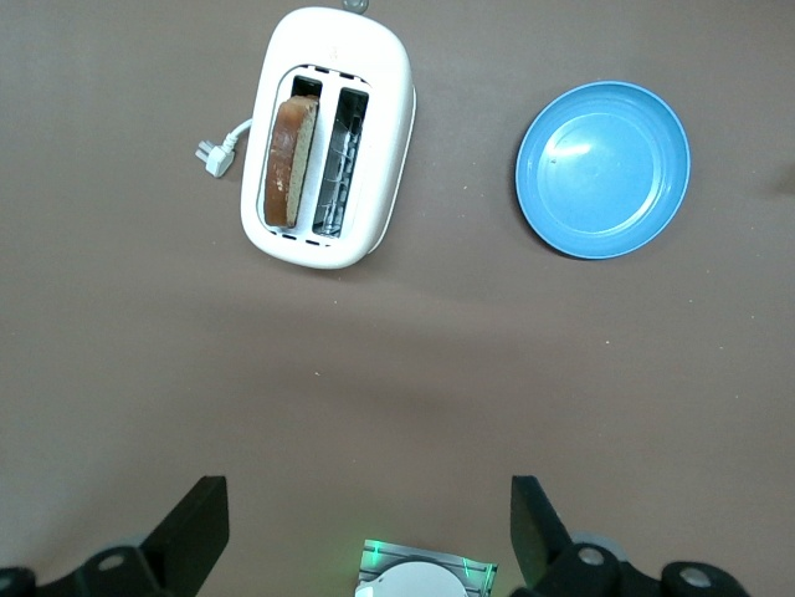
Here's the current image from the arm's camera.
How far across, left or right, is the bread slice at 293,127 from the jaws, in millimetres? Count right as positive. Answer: -71
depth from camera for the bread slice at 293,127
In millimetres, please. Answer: 360
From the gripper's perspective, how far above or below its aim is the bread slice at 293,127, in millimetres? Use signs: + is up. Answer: 176
